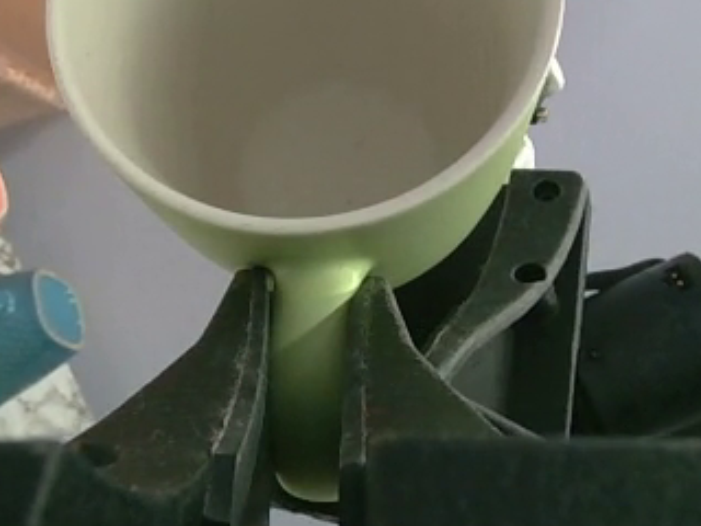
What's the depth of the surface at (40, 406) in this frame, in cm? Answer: About 66.1 cm.
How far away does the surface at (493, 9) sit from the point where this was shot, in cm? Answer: About 15.4 cm.
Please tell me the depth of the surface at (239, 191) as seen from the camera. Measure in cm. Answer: About 19.2 cm.
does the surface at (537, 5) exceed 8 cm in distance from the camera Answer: Yes.
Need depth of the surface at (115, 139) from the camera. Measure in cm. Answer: About 14.2 cm.
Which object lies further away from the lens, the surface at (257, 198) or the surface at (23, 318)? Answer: The surface at (23, 318).
